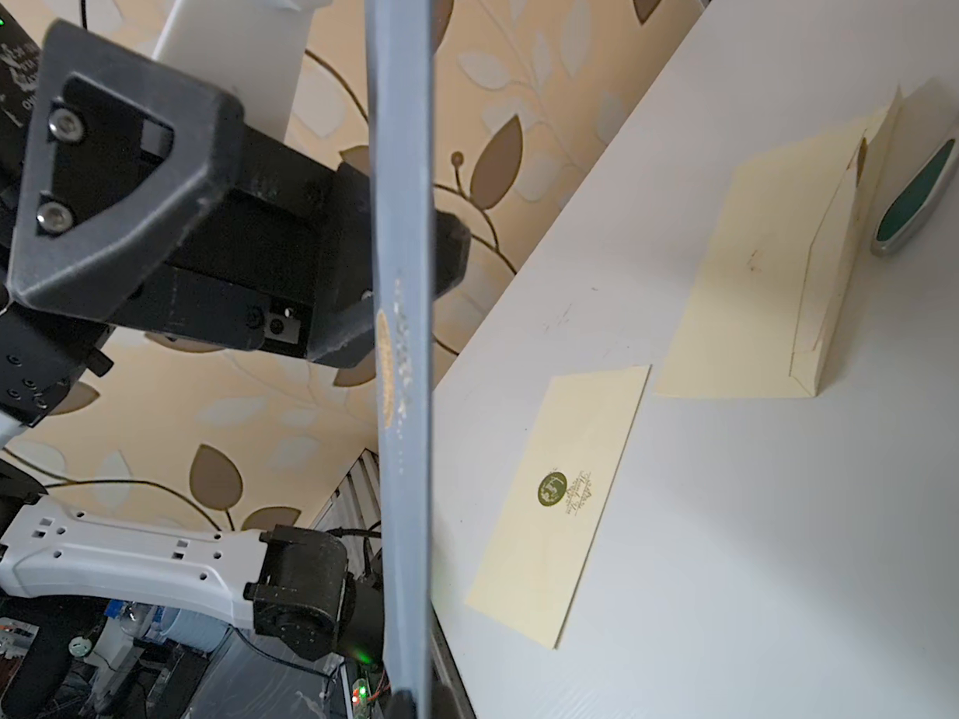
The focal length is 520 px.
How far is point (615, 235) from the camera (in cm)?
54.1
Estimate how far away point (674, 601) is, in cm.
31.6
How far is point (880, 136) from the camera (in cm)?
33.3
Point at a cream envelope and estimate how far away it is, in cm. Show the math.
Pixel: (527, 577)
Edges: (509, 627), (598, 372)
Apparent size = sqrt((598 - 509)^2 + (627 - 372)^2) = 270 px
Actual size ≈ 21.6 cm
Depth = focal length * actual size / apparent size = 520 * 21.6 / 270 = 41.6 cm
